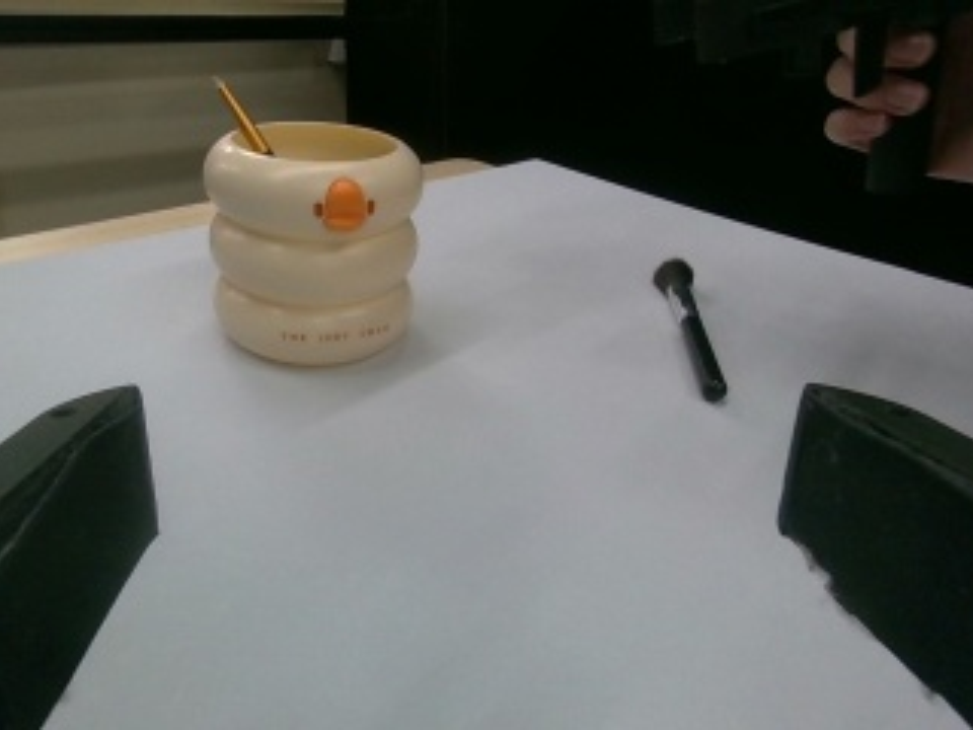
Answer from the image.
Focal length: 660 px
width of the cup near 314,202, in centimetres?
9.5
